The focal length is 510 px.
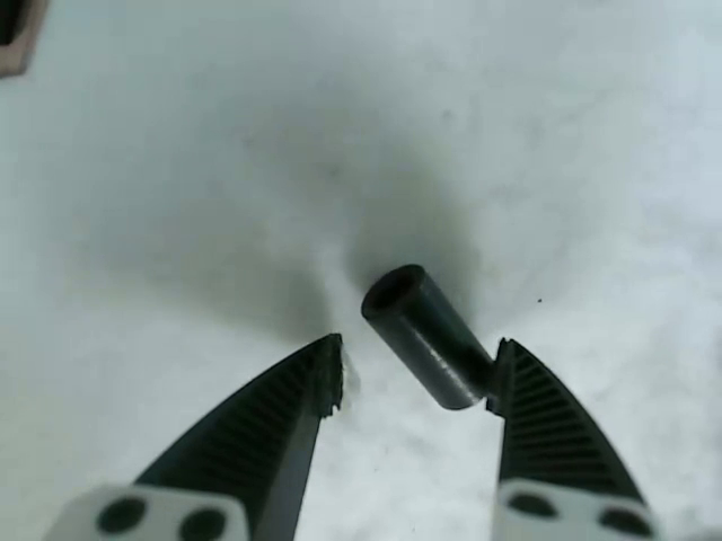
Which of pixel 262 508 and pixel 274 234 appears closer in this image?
pixel 262 508

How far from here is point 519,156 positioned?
122 mm

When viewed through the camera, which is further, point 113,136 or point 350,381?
point 350,381

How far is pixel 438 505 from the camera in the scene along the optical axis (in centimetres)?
14.6

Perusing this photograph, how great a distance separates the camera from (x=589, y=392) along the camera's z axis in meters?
0.15

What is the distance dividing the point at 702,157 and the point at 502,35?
0.07m

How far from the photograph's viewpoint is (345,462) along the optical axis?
134mm

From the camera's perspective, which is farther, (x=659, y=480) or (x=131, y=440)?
(x=659, y=480)

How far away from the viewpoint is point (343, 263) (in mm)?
119

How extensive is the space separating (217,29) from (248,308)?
5.8 centimetres

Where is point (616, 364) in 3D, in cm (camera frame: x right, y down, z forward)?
(7.1, 2.7, 14.8)

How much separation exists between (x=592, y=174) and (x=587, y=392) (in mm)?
63

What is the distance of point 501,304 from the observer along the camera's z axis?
133 mm

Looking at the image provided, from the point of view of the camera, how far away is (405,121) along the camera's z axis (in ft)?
0.37

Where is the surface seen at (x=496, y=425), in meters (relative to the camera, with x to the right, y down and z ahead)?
(0.035, 0.043, 0.143)

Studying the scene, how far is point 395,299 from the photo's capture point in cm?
11.1

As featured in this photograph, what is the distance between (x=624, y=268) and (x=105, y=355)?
0.430 ft

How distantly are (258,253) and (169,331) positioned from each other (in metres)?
0.03

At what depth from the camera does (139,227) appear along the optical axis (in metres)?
0.10

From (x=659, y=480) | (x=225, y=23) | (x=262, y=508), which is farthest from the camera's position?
(x=659, y=480)

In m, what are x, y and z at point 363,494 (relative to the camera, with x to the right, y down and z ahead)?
(-0.002, 0.061, 0.138)

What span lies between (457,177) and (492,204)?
12mm

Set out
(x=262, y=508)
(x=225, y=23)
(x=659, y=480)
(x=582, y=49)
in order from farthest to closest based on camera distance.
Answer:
(x=659, y=480) > (x=582, y=49) > (x=225, y=23) > (x=262, y=508)
